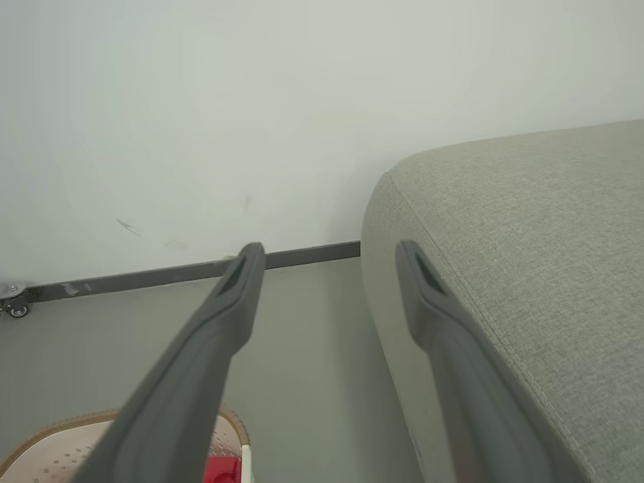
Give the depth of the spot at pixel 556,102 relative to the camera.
25.8 inches.
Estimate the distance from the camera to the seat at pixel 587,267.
9.4 inches.
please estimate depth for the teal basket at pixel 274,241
Teal basket not visible.
